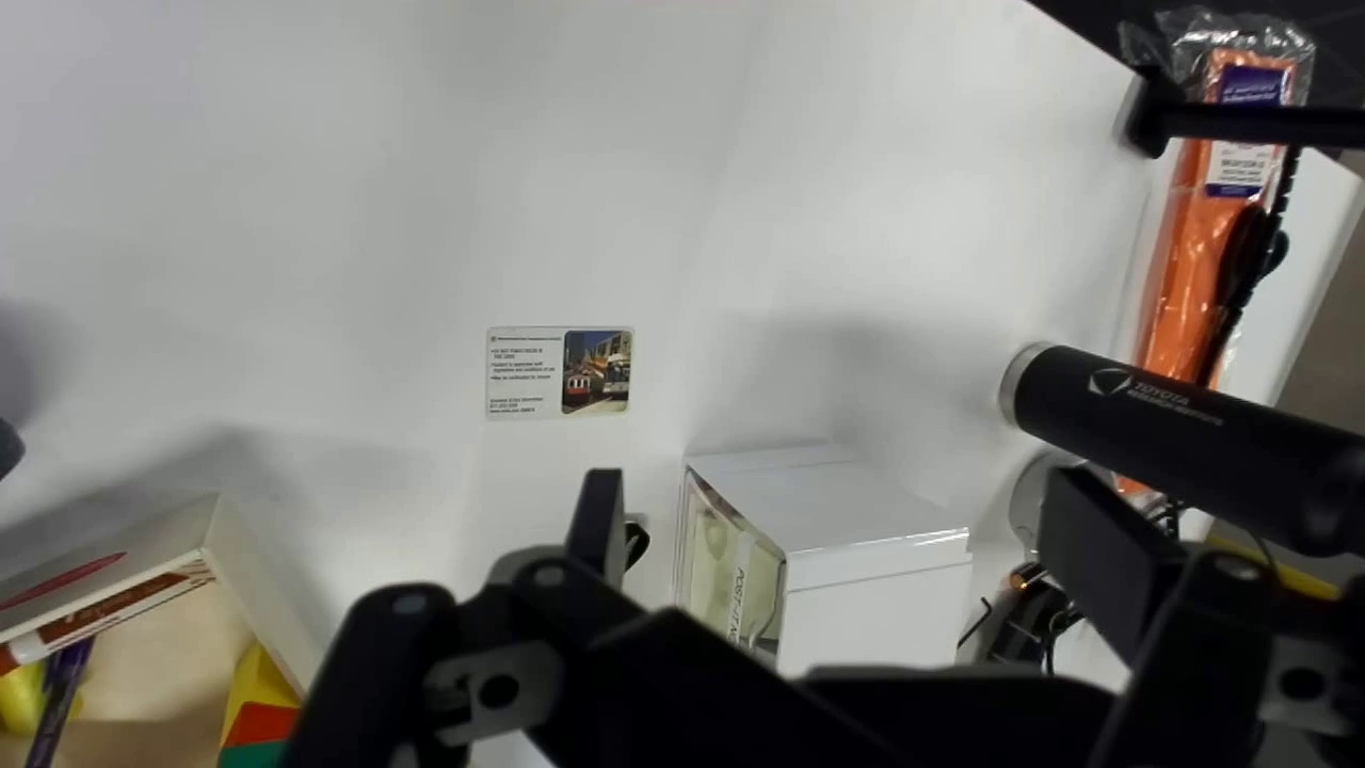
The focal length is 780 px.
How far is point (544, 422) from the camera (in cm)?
45.2
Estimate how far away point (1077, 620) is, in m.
0.657
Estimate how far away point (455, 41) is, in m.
0.373
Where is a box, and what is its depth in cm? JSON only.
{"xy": [255, 608], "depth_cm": 38.0}
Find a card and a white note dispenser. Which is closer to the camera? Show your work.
Card: at (561, 371), depth ≈ 44.6 cm
White note dispenser: at (842, 534), depth ≈ 40.1 cm
Depths: 40.1 < 44.6
Closer to the camera: white note dispenser
